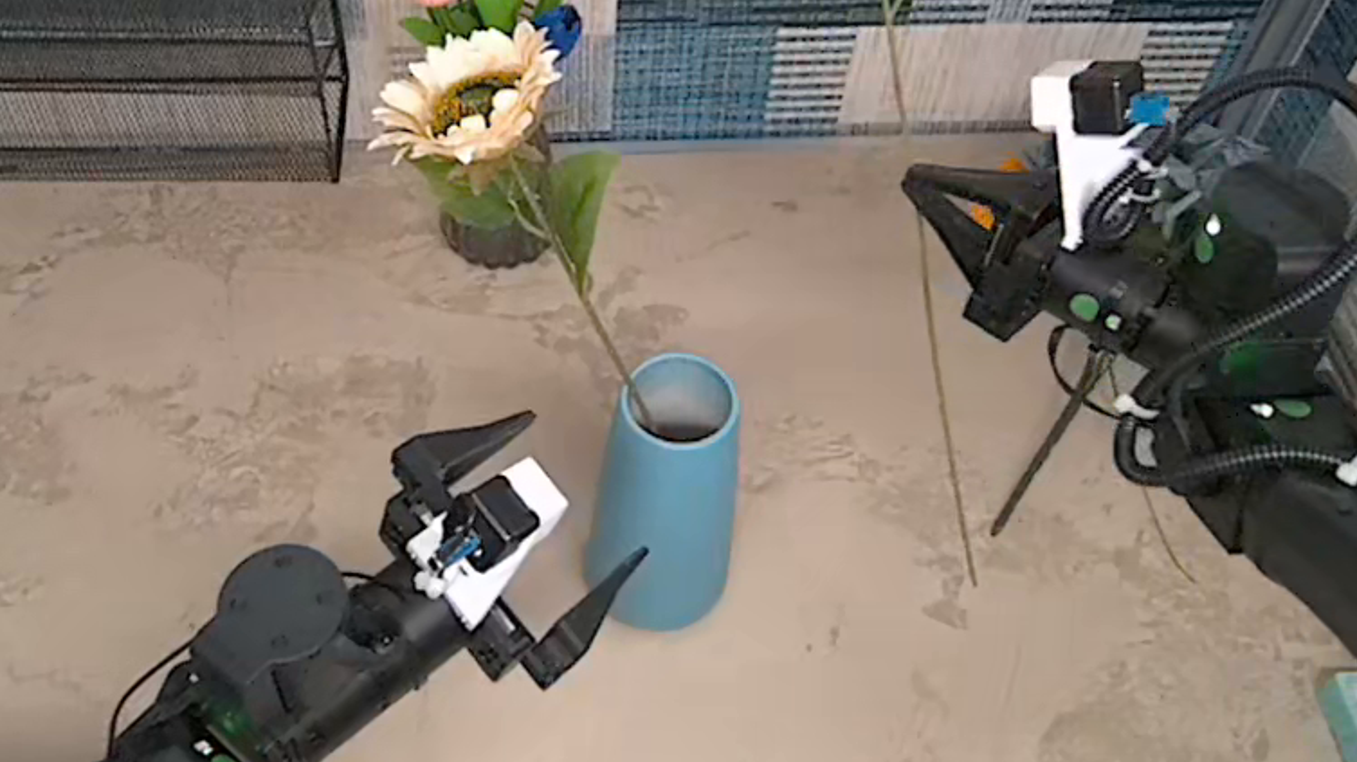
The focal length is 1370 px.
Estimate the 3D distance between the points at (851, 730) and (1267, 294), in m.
0.431
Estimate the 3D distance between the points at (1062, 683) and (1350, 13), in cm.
61.0
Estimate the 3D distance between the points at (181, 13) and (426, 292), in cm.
31.6
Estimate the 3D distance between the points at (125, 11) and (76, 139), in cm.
15.3
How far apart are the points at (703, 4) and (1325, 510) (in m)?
0.714
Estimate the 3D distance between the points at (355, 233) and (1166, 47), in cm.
73.9
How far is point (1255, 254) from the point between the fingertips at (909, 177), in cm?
20.6
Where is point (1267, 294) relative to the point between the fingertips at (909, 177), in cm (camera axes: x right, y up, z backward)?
11.3, -6.7, 17.5
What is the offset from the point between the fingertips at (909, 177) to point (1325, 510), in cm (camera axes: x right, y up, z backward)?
11.5, -15.8, 21.6
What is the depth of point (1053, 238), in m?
0.706
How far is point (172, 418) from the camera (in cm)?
106.2
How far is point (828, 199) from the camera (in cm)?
121.2
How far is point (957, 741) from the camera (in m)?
0.900
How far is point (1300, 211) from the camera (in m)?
0.630
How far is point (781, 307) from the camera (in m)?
1.143
